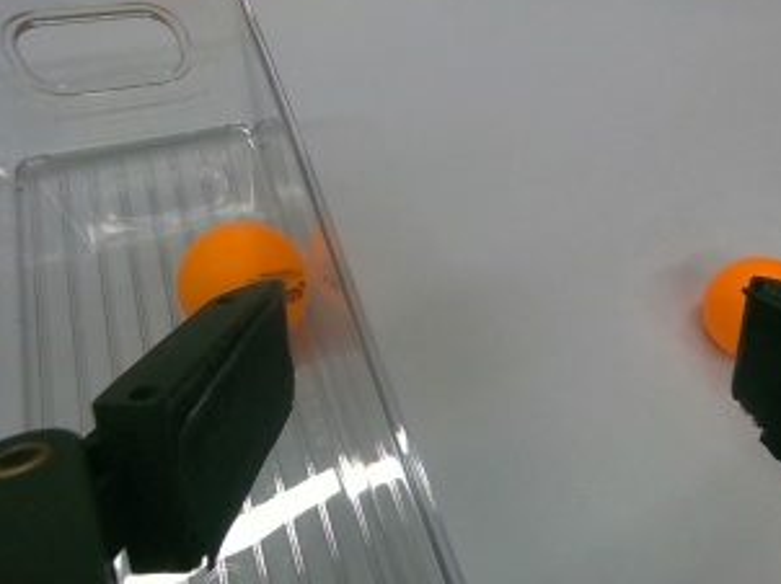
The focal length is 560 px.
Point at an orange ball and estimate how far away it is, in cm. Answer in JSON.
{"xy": [241, 254], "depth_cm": 17.9}
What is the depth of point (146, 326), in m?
0.19
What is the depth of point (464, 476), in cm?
18.3
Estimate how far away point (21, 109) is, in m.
0.21
